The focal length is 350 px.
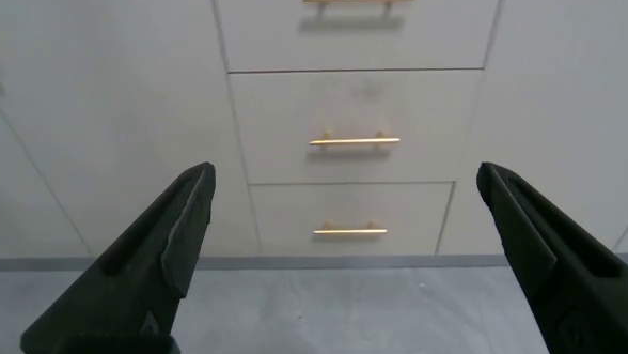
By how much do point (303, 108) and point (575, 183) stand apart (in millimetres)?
533

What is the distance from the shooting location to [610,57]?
51.0 centimetres

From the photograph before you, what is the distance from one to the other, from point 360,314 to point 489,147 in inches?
18.25

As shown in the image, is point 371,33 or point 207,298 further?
point 207,298

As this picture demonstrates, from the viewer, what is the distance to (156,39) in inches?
20.82

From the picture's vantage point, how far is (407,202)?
2.280ft

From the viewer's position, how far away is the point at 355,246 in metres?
0.788

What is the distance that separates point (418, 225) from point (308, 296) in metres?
0.320

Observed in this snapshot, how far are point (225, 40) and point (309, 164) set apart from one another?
9.86 inches

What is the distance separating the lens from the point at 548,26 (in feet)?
1.600

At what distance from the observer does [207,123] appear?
614 mm

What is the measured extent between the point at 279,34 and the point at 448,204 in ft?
1.471

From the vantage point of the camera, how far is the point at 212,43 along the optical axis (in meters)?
0.529

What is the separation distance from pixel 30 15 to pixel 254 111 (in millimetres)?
340

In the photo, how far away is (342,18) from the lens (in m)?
0.497

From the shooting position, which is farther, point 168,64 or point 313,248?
point 313,248

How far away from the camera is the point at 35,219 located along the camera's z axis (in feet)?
2.614

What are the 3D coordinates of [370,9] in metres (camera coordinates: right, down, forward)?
(0.078, -0.232, 0.488)

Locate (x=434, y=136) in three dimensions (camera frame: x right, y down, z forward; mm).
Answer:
(207, -70, 602)

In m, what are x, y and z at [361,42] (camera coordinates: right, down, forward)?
(0.070, -0.197, 0.515)

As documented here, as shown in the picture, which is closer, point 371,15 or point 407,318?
point 371,15
